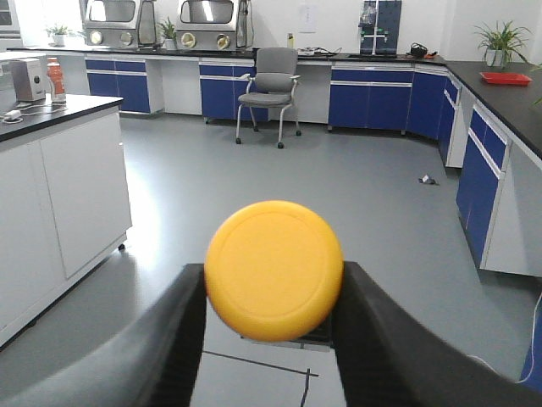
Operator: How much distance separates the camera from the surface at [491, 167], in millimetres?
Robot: 1891
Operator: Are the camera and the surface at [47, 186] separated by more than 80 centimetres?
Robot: Yep
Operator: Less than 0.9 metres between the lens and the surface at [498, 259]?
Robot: Nope
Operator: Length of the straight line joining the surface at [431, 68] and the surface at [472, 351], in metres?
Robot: 2.957
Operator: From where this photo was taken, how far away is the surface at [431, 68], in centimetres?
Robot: 385.2
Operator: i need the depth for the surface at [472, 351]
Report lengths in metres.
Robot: 1.546
